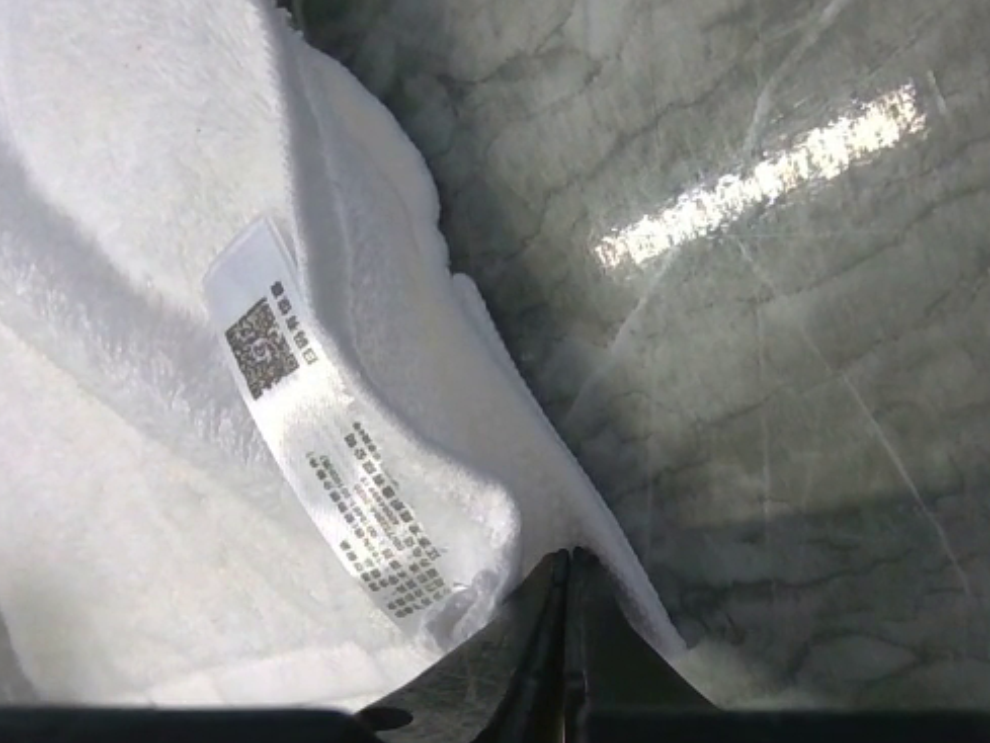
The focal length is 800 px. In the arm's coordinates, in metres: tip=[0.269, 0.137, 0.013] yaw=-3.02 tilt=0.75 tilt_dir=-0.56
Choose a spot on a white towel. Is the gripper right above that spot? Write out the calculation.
White towel: pixel (118, 136)
Spot straight below the gripper: (589, 563)
Error right in the picture ≈ -0.111 m
Error up in the picture ≈ 0.076 m
Picture right, in the arm's axes = (cos(yaw), sin(yaw)) = (cos(-3.02), sin(-3.02)) = (-0.993, -0.121)
Picture up, in the arm's axes = (-sin(yaw), cos(yaw)) = (0.121, -0.993)
Move = error right × picture right + error up × picture up = -0.111 × (-0.993, -0.121) + 0.076 × (0.121, -0.993) = (0.119, -0.062) m
Target = tip + move = (0.269, 0.137) + (0.119, -0.062) = (0.388, 0.075) m
Distance to move = √(0.119² + (-0.062)²) = 0.134 m
Lined up (within 0.02 m)? 0.134 ≥ 0.02, so no
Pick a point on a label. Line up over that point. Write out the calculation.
Label: pixel (306, 411)
Spot straight below the gripper: (589, 563)
Error right in the picture ≈ -0.055 m
Error up in the picture ≈ 0.025 m
Picture right, in the arm's axes = (cos(yaw), sin(yaw)) = (cos(-3.02), sin(-3.02)) = (-0.993, -0.121)
Picture up, in the arm's axes = (-sin(yaw), cos(yaw)) = (0.121, -0.993)
Move = error right × picture right + error up × picture up = -0.055 × (-0.993, -0.121) + 0.025 × (0.121, -0.993) = (0.058, -0.018) m
Target = tip + move = (0.269, 0.137) + (0.058, -0.018) = (0.327, 0.119) m
Distance to move = √(0.058² + (-0.018)²) = 0.061 m
Lined up to begin with (within 0.02 m)? 0.061 ≥ 0.02, so no
